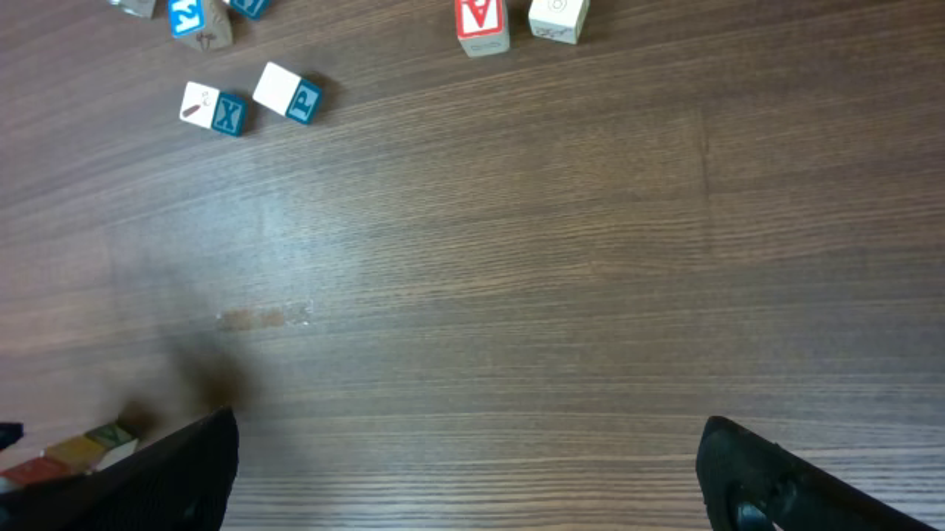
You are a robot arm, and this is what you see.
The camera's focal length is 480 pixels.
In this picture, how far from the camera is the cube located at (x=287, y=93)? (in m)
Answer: about 0.339m
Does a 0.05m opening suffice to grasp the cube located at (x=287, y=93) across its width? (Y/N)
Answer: Y
